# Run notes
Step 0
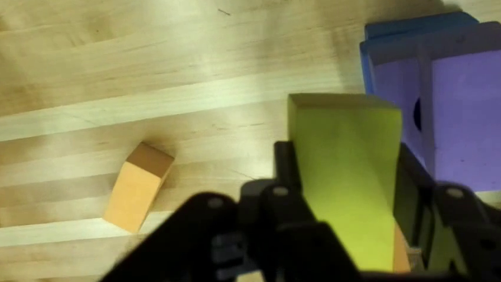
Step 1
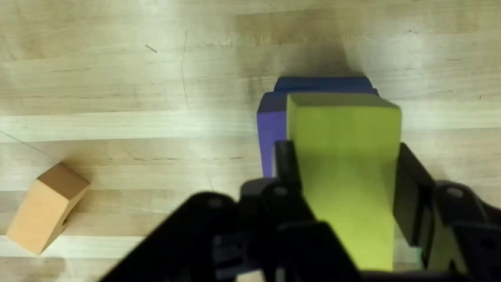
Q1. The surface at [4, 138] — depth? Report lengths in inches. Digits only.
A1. 17.0

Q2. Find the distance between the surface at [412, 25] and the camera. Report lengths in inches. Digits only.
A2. 13.0

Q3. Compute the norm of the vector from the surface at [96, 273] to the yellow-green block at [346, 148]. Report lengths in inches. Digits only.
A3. 15.7

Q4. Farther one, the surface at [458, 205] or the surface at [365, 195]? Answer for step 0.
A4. surface at [365, 195]

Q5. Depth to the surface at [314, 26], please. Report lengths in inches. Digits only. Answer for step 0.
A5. 13.4

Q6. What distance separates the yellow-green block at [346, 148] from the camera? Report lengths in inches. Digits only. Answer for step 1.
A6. 6.1

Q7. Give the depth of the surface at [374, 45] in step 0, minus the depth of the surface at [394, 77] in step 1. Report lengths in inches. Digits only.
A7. -2.9

